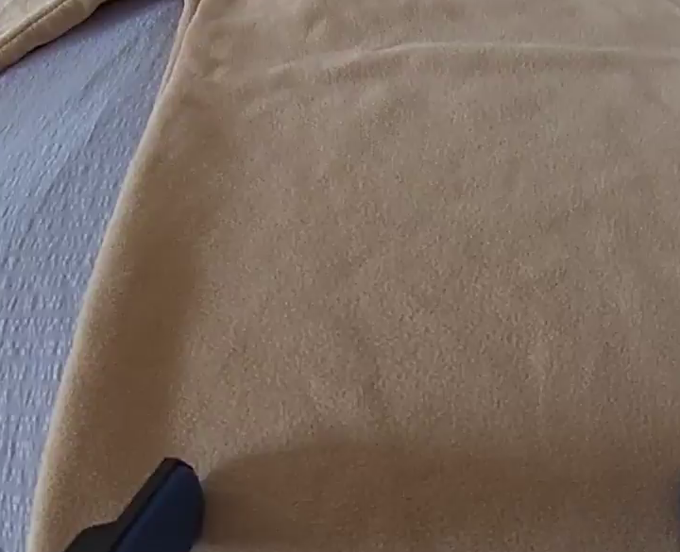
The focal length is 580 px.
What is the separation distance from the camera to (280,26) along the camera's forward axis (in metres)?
0.212

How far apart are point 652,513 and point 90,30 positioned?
0.310 metres

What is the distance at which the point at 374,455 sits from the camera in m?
0.118

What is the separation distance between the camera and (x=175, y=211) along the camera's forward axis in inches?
6.40

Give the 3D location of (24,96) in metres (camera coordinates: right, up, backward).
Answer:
(-0.156, 0.087, -0.244)

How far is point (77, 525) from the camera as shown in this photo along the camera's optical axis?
11.4 centimetres

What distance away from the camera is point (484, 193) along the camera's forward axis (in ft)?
0.492

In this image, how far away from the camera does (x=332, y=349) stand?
13.2cm

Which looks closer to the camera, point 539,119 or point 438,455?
point 438,455

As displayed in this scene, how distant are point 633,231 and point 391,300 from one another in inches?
2.58

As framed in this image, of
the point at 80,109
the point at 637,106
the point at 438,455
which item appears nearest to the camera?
the point at 438,455

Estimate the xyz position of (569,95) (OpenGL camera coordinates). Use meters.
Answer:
(0.071, 0.059, -0.170)

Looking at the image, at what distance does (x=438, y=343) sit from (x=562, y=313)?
0.099 feet

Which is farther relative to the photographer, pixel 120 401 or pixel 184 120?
pixel 184 120

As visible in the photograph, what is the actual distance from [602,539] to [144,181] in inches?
6.16

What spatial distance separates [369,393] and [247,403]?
0.091 ft

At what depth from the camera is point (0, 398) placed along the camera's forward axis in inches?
6.32

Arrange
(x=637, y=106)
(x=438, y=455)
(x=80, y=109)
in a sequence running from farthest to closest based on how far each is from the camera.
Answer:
(x=80, y=109) > (x=637, y=106) > (x=438, y=455)

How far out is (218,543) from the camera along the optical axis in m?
0.112

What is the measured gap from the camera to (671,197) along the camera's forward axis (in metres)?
0.142

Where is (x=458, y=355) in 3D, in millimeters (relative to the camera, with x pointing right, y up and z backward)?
(26, -18, -127)

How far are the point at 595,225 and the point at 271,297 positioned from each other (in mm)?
84

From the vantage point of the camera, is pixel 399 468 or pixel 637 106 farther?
pixel 637 106
